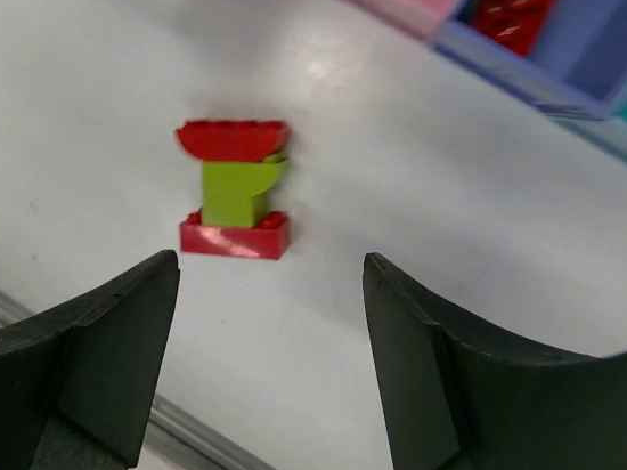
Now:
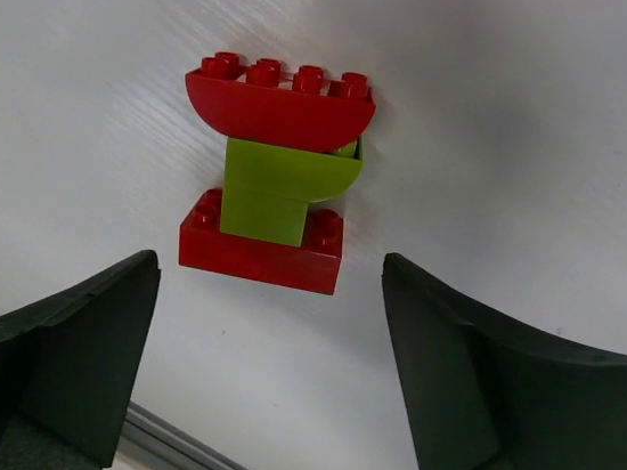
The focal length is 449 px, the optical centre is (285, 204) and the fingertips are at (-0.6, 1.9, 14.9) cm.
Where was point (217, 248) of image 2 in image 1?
[202, 235]
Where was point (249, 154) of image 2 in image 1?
[214, 170]
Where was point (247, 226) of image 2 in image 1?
[218, 217]
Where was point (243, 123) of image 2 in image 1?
[209, 152]
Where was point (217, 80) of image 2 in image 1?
[192, 129]
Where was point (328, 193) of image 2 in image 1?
[264, 187]
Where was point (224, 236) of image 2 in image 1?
[205, 227]
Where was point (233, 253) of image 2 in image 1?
[212, 238]
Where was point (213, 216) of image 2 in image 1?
[199, 216]
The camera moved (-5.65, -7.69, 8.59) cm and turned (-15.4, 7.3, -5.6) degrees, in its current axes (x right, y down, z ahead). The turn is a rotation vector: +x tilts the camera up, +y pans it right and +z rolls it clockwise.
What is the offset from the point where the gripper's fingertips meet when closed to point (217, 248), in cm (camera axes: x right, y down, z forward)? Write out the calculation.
Same point in image 1: (202, 235)
Lens distortion: small
With the camera's turn undone = (202, 235) rotated by (15.4, -7.3, 5.6) degrees = (142, 100)
Disparity in y = 100 - 248 = -148 px
Pixels from centre = 100 - 204 = -104 px
Depth = (focal length · move down - pixels from centre · move ahead) / disparity = (449 · (-7.69) - (-104) · 8.59) / (-148) = (-3452.81 - (-893.36)) / (-148) = -2559.45 / (-148) = 17.3 cm
Right of the camera = (x - centre x) · depth / focal length = (217 - 285) · 17.3 / 449 = -2.6 cm
Down from the camera = (y - centre y) · depth / focal length = (248 - 204) · 17.3 / 449 = 1.7 cm
From the fingertips = (right, down, depth) - fingertips = (-2.6, 1.7, 17.3) - (-0.6, 1.9, 14.9) = (-2.0, -0.2, 2.4) cm
If I closed now, would that point be between the fingertips? no
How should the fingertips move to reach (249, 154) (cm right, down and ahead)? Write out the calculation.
Same point in image 1: (214, 170)
Lens distortion: small
With the camera's turn undone = (214, 170) rotated by (15.4, -7.3, 5.6) degrees = (157, 29)
Disparity in y = 29 - 154 = -125 px
Pixels from centre = 29 - 204 = -175 px
Depth = (focal length · move down - pixels from centre · move ahead) / disparity = (449 · (-7.69) - (-175) · 8.59) / (-125) = (-3452.81 - (-1503.25)) / (-125) = -1949.56 / (-125) = 15.6 cm
Right of the camera = (x - centre x) · depth / focal length = (249 - 285) · 15.6 / 449 = -1.3 cm
Down from the camera = (y - centre y) · depth / focal length = (154 - 204) · 15.6 / 449 = -1.7 cm
From the fingertips = (right, down, depth) - fingertips = (-1.3, -1.7, 15.6) - (-0.6, 1.9, 14.9) = (-0.7, -3.6, 0.7) cm
If I closed now, would that point be between the fingertips? no
